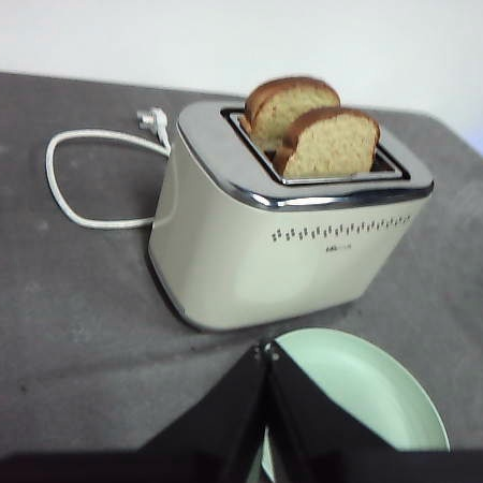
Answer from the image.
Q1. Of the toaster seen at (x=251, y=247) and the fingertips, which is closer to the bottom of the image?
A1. The fingertips.

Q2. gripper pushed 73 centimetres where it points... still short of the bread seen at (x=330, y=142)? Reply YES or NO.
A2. NO

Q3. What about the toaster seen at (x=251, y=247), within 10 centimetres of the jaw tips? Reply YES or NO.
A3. NO

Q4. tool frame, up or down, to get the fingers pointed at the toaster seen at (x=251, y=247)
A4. Down.

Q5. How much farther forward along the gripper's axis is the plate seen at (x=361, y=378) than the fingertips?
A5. 309 millimetres.

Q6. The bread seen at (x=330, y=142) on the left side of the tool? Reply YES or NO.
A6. NO

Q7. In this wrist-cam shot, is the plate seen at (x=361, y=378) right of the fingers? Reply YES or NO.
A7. YES

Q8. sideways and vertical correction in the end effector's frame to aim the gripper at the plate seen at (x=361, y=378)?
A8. 98 millimetres to the right / 218 millimetres down.

